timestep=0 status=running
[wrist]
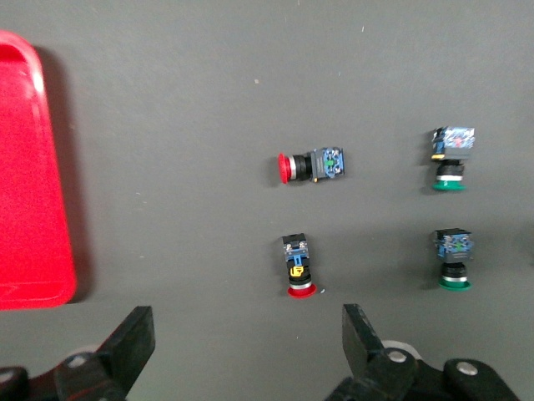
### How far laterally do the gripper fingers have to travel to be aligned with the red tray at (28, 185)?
Roughly 12.0 in left for the red tray at (28, 185).

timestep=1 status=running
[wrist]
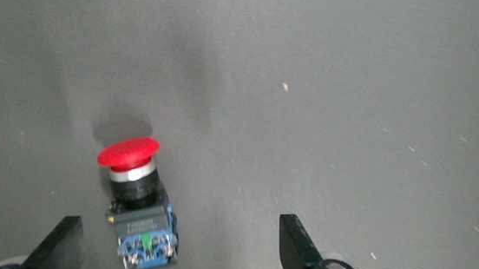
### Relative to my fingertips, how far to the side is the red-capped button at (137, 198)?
Probably 1.2 in left.

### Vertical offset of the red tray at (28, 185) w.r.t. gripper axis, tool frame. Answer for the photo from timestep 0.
2.5 in up in the wrist view.

